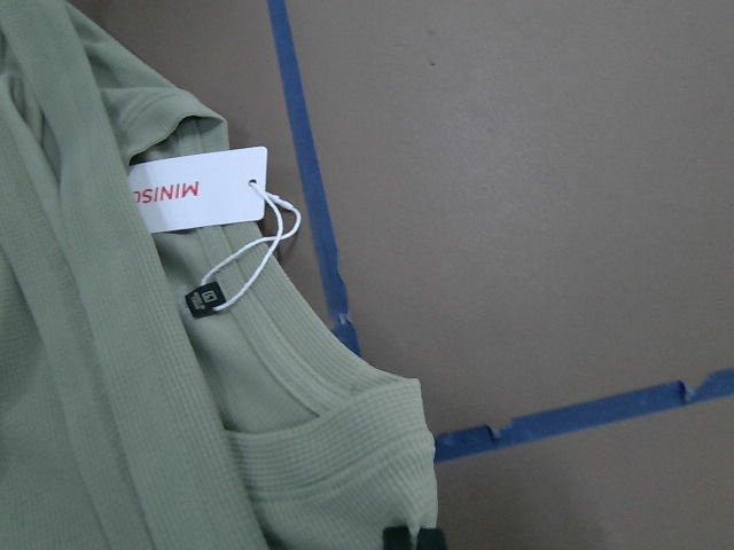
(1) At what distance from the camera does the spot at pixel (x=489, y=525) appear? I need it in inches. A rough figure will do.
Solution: ~8 in
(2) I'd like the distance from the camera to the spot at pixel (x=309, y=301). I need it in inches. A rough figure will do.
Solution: ~9 in
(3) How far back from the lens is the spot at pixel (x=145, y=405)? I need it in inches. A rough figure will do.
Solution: ~8 in
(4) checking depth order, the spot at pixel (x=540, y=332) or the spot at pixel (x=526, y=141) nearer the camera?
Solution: the spot at pixel (x=540, y=332)
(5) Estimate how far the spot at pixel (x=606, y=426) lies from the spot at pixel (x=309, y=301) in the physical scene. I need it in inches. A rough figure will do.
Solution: ~5 in
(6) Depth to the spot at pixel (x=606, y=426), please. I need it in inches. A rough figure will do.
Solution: ~8 in
